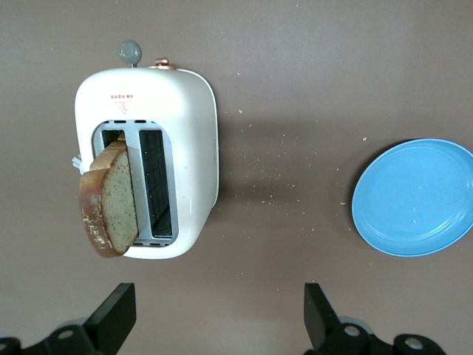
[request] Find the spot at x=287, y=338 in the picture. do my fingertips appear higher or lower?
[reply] higher
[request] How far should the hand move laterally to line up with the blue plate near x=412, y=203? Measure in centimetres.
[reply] right: 29.3 centimetres
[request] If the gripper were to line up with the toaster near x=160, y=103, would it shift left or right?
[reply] left
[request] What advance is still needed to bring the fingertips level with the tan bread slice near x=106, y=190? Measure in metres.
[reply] 0.101 metres
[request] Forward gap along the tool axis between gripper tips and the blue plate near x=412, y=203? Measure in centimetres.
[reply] 30.1 centimetres
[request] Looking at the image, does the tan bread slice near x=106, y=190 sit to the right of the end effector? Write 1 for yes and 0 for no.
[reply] 0
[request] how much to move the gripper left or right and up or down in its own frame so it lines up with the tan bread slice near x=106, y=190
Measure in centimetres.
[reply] left: 11.2 centimetres, then up: 4.5 centimetres
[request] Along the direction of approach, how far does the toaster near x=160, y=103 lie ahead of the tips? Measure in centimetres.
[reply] 13.5 centimetres
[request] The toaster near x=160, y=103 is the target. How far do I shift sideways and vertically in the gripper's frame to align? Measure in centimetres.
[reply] left: 7.0 centimetres, then up: 12.8 centimetres
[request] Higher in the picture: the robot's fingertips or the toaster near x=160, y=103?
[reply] the toaster near x=160, y=103
